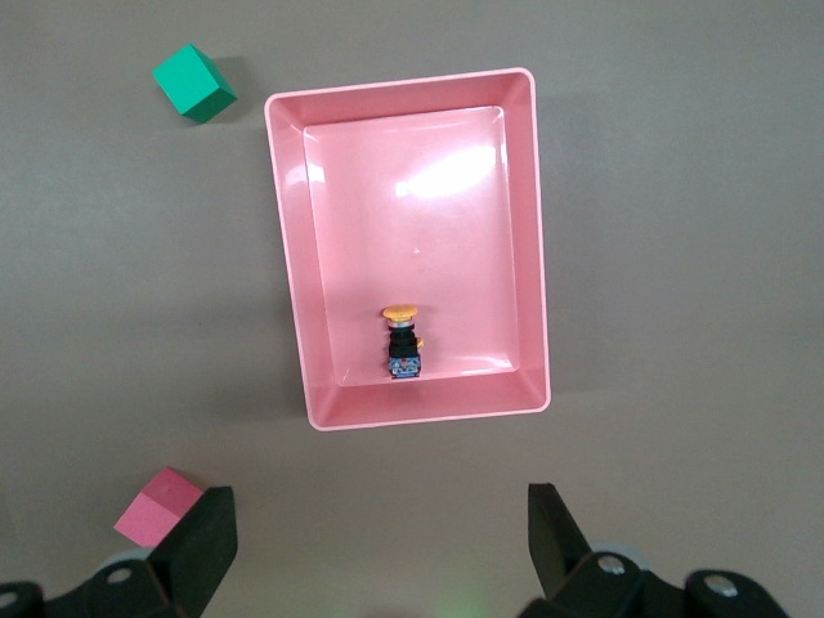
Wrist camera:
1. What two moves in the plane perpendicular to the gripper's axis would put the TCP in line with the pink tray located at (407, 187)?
0.6 centimeters right and 15.0 centimeters up
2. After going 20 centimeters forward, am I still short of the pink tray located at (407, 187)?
yes
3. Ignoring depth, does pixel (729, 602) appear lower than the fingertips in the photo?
yes
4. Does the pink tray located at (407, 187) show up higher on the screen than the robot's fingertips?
yes
